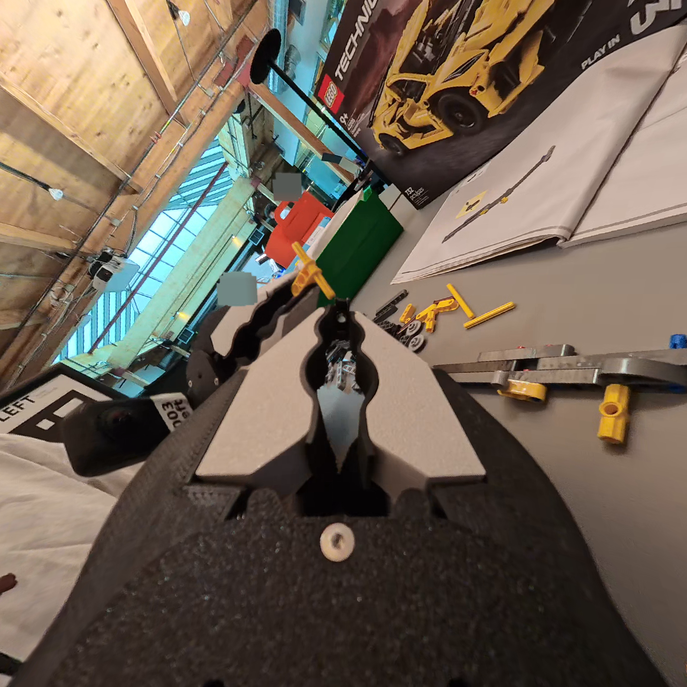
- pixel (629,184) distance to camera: 17.9 cm
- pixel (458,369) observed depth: 20.2 cm
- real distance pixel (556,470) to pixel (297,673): 13.4 cm
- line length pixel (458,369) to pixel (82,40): 456.8 cm
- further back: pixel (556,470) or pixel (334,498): pixel (334,498)
